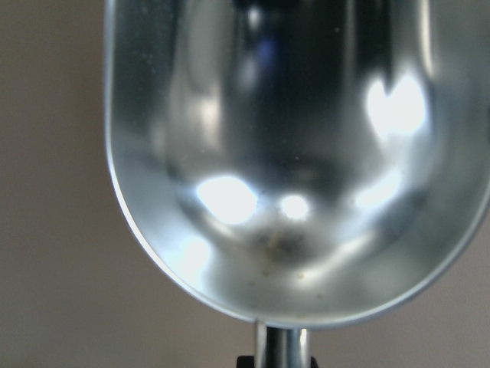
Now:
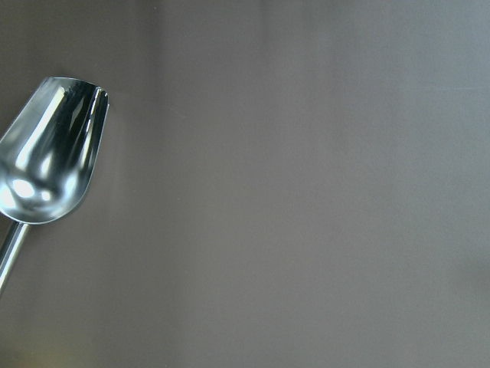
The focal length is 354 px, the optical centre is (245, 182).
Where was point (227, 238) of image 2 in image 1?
out of view
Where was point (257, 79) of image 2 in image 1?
out of view
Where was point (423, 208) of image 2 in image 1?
out of view
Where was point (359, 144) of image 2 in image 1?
out of view
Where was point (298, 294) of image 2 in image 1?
out of view
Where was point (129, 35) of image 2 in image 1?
out of view
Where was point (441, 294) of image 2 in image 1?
out of view
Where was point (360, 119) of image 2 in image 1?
out of view
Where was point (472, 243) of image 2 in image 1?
out of view
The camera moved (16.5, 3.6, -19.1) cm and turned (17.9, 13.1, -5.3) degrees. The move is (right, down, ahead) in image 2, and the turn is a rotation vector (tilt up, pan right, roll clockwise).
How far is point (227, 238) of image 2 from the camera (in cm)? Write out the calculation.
Match in image 1: out of view, so can't triangulate
Depth ≈ 36.5 cm
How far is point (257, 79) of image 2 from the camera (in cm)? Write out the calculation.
Match in image 1: out of view, so can't triangulate
Depth ≈ 35.4 cm
